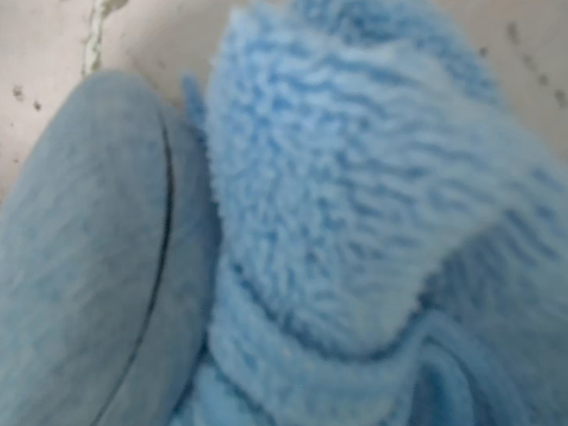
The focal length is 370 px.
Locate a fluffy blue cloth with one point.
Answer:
[382,230]

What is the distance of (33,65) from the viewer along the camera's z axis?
0.085 m

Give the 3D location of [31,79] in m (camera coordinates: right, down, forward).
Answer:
(-0.068, -0.034, 0.087)

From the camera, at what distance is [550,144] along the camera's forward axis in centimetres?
7.9

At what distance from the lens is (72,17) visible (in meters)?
0.079

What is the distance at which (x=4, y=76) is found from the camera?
8.8 centimetres

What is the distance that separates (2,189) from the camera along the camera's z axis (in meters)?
0.103

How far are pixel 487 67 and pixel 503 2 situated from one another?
0.010m

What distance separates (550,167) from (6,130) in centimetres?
12.7

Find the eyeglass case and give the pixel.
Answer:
(72, 285)

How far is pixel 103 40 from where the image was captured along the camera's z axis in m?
0.080

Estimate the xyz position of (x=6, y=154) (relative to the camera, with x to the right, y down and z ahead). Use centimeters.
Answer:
(-8.4, -1.6, 9.7)

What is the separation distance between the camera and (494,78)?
0.074 meters

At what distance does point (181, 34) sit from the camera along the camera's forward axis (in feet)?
0.256
